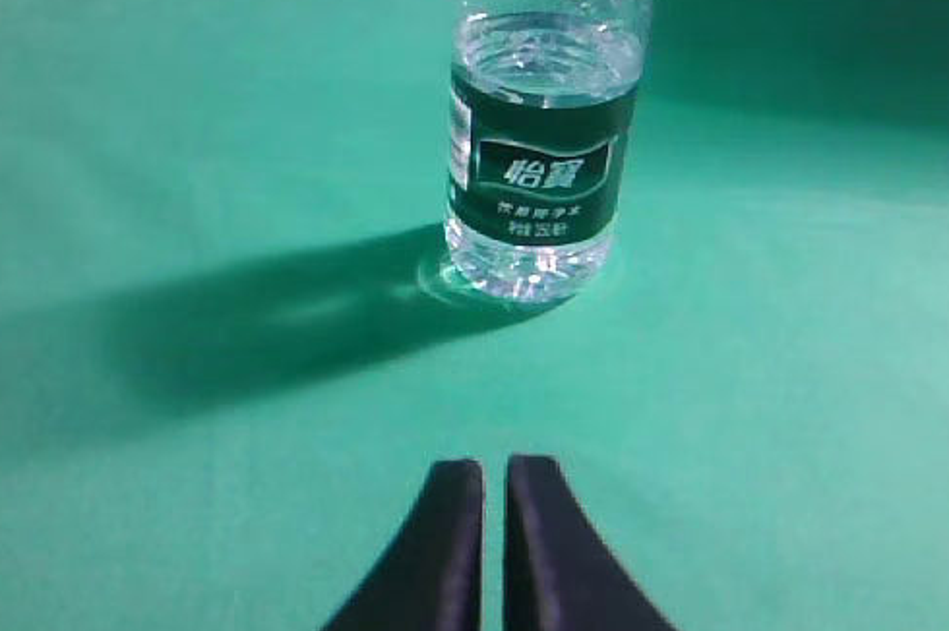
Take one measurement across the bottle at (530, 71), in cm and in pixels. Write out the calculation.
Physical size: about 5.5 cm
Edge pixels: (454, 65), (637, 80)
Size in pixels = sqrt((637 - 454)^2 + (80 - 65)^2) = 184 px
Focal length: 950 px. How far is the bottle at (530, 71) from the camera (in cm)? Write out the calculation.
Distance = focal length * physical size / size in pixels = 950 * 5.5 / 184 = 28.4 cm
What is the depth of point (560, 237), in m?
0.311
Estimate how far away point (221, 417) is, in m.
0.290
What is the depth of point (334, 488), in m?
0.271
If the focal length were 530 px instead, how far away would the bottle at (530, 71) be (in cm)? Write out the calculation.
Distance = focal length * physical size / size in pixels = 530 * 5.5 / 184 = 15.8 cm
